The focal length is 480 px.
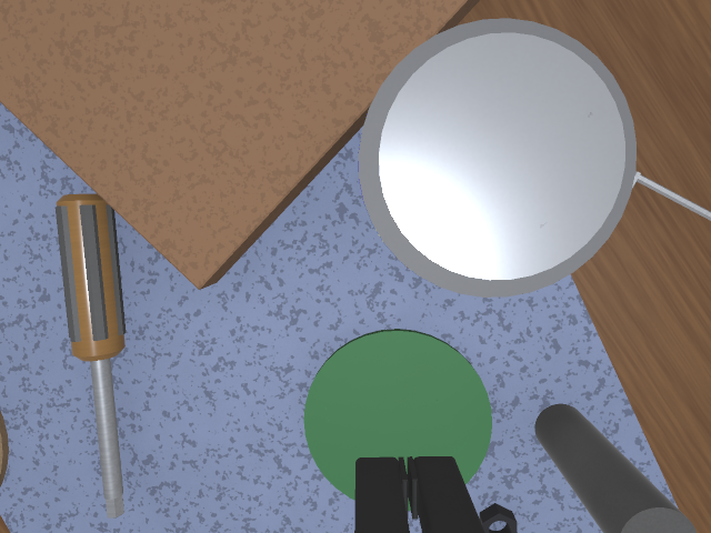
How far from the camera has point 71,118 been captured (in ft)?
0.663

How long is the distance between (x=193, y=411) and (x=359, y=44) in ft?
0.610

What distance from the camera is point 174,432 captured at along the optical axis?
0.790 ft

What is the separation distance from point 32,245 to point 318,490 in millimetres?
184

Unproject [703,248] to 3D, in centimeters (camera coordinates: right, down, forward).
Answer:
(15.9, -0.8, 22.0)

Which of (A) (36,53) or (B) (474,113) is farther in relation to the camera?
(A) (36,53)

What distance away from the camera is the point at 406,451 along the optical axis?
0.759 ft

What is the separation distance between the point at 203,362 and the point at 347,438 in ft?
0.259

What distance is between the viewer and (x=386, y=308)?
0.751 ft

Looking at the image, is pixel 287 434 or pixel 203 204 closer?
pixel 203 204

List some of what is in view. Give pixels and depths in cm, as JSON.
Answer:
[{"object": "can", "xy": [497, 158], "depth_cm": 8.9}, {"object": "nut", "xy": [498, 515], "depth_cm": 22.8}, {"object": "cylinder", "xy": [606, 476], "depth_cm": 16.9}, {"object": "coaster", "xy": [396, 405], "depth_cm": 22.9}, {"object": "hex key", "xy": [671, 195], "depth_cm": 21.6}, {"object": "screwdriver", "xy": [94, 317], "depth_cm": 21.3}]

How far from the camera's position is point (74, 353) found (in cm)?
21.7

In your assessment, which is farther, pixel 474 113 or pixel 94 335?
pixel 94 335

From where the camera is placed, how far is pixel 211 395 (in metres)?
0.238

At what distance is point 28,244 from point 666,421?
318mm

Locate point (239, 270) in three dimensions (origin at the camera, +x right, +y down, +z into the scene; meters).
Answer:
(-0.055, 0.002, 0.231)

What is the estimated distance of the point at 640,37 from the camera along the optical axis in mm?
212

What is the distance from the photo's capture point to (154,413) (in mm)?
240
